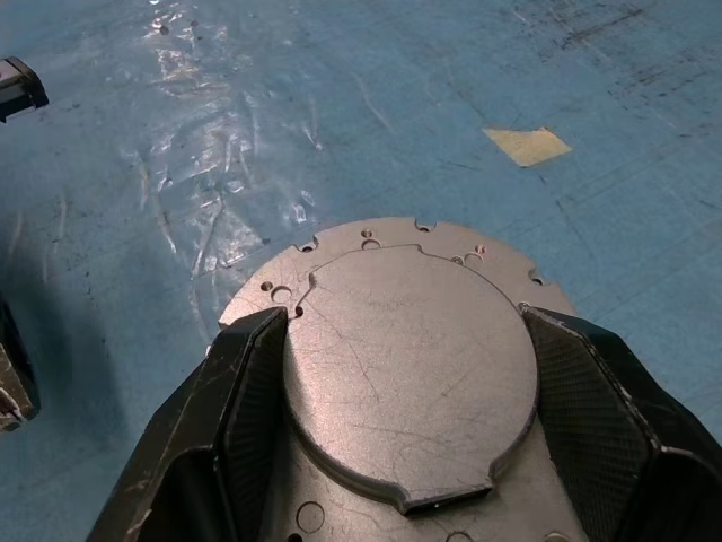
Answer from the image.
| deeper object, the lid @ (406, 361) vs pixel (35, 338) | pixel (35, 338) |
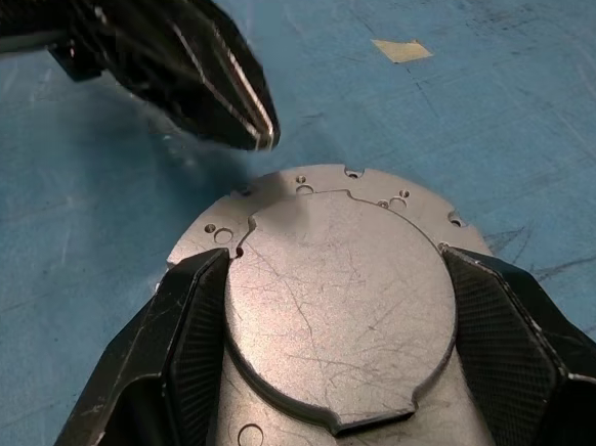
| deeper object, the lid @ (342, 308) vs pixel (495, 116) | pixel (495, 116) |
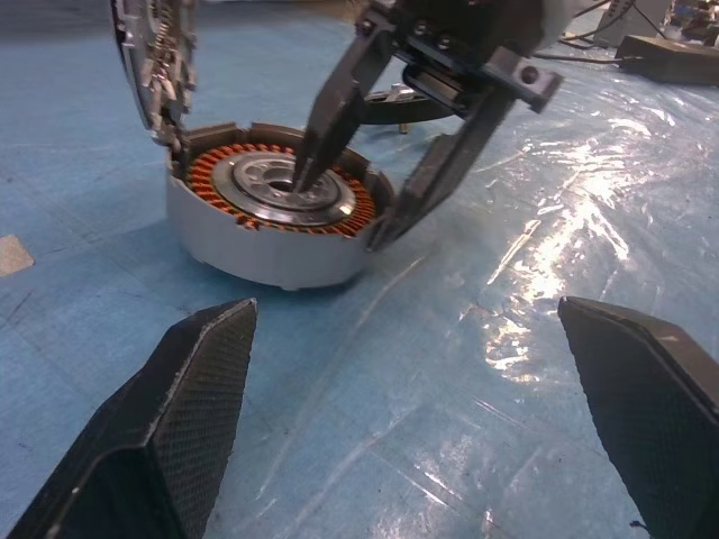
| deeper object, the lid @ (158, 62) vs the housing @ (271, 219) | the housing |
